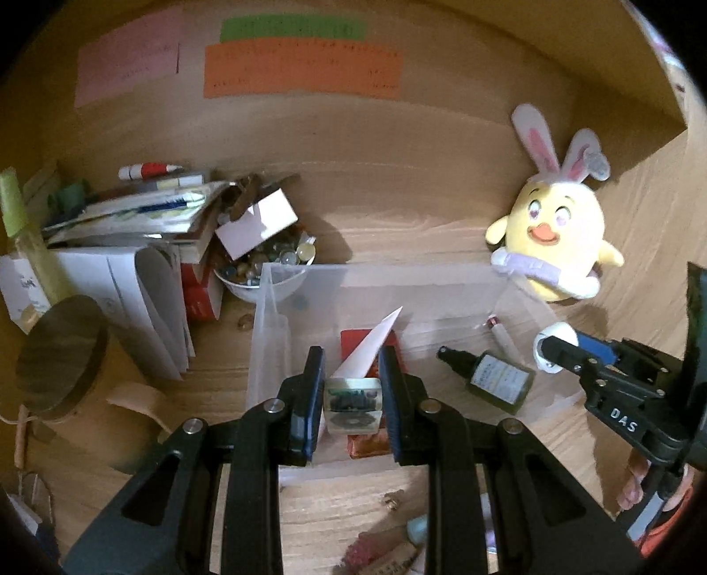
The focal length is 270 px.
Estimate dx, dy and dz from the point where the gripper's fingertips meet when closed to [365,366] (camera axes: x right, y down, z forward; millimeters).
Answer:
(10, 31, 86)

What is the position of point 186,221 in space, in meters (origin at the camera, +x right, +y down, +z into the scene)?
(-0.113, -0.044, 0.156)

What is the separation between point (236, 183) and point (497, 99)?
1.129ft

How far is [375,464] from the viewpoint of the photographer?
10.9 cm

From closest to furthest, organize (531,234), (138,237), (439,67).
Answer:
(138,237)
(439,67)
(531,234)

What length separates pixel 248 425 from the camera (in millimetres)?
67

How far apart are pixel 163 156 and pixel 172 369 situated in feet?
0.73

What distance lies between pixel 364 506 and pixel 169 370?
190 millimetres

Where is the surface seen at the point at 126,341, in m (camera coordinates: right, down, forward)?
(-0.176, 0.043, 0.153)

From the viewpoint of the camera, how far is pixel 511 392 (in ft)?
0.58

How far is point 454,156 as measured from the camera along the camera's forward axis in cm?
30.8

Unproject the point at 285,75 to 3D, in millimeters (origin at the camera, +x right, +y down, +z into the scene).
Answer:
(-68, -212, 207)

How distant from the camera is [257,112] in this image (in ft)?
0.74

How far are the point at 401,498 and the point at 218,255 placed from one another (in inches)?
10.35

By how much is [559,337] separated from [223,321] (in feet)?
1.04

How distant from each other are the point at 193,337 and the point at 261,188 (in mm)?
164

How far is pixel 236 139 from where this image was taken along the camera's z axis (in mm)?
237

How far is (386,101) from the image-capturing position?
248 mm

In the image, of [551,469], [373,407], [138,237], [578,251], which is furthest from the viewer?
[578,251]

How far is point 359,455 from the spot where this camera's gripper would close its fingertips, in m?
0.08

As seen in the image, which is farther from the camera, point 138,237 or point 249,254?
point 249,254

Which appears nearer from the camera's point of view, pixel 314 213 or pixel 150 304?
pixel 150 304

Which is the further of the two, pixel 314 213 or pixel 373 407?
pixel 314 213

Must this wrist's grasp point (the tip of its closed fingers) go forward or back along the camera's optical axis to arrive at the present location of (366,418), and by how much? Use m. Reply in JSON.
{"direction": "back", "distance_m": 0.022}

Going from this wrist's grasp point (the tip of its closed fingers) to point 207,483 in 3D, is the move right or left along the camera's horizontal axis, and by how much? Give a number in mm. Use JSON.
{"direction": "left", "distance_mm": 39}

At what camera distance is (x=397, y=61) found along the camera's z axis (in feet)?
0.71

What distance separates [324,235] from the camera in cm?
34.0
